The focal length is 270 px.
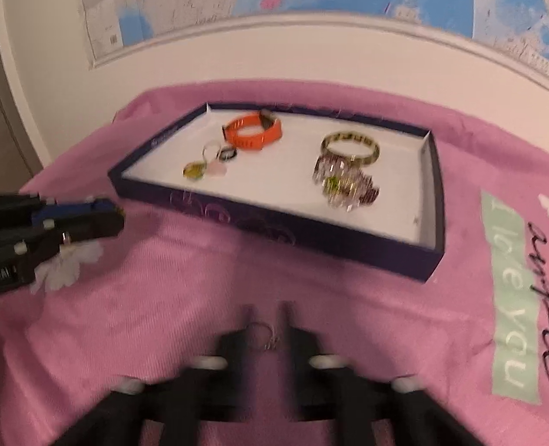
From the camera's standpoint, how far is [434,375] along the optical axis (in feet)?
0.360

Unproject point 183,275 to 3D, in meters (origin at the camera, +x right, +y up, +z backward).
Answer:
(-0.063, -0.036, -0.175)

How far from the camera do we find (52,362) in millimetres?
120

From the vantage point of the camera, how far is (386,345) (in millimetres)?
129

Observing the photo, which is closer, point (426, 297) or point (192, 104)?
point (426, 297)

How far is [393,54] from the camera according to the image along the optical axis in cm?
28.5

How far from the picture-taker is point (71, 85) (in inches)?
22.65

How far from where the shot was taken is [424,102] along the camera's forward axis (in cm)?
30.3

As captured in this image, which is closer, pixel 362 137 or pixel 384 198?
pixel 384 198

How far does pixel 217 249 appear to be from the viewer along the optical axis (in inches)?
7.49

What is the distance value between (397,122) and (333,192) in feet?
0.450

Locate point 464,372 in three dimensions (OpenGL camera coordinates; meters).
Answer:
(0.111, -0.082, -0.106)

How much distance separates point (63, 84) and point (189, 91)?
0.598m

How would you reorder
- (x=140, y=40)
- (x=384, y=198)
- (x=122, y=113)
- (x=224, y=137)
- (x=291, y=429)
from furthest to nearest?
1. (x=122, y=113)
2. (x=140, y=40)
3. (x=224, y=137)
4. (x=384, y=198)
5. (x=291, y=429)

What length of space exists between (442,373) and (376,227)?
117mm

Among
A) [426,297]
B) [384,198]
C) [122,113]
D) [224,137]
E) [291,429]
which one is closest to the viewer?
[291,429]

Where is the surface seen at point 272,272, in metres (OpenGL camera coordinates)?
(-0.001, -0.032, -0.172)

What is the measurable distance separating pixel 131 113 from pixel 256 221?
1.653 feet

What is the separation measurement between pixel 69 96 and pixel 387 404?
1.015m

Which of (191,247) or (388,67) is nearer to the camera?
(191,247)

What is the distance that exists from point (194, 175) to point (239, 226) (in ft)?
0.300

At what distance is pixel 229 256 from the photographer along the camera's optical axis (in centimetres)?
18.5

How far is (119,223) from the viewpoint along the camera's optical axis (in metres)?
0.146
